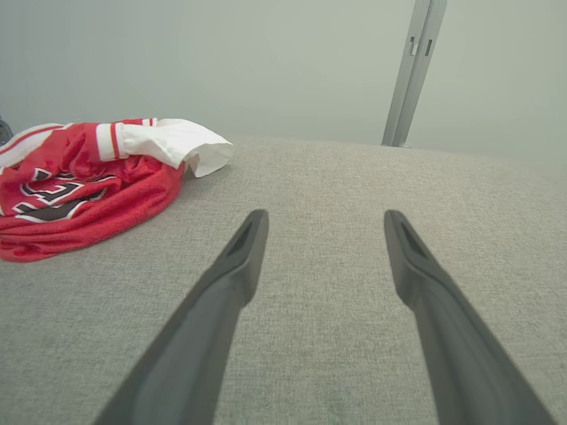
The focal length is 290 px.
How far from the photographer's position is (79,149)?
23.6 cm

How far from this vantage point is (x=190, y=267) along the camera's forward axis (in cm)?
21.4

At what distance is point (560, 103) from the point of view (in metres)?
0.608

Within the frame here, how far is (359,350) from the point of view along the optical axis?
6.68 inches

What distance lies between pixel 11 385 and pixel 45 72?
0.686 meters

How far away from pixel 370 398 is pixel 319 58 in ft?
1.991

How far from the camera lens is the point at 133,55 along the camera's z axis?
0.589 metres

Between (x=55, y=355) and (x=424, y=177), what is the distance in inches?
13.74

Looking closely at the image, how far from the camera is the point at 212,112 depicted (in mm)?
668

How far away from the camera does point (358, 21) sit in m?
0.538

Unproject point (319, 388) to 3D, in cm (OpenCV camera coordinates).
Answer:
(2.0, 9.5, 15.6)

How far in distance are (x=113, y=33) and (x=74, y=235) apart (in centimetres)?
52.8

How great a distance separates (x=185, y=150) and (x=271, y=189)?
8.7cm

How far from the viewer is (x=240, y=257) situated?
3.41 inches

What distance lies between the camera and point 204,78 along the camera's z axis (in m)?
0.619

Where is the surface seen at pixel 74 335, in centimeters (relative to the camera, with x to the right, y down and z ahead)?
(-12.0, 7.1, 17.6)

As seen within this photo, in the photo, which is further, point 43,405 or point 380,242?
point 380,242

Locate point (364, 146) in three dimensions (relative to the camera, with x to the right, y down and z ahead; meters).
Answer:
(0.113, -0.092, 0.393)

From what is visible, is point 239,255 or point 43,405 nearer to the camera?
point 239,255

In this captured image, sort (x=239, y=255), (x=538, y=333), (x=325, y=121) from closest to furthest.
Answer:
(x=239, y=255) → (x=538, y=333) → (x=325, y=121)

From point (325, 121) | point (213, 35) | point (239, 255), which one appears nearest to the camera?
point (239, 255)

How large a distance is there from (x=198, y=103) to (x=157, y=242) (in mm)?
507

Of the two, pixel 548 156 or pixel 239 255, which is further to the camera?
pixel 548 156
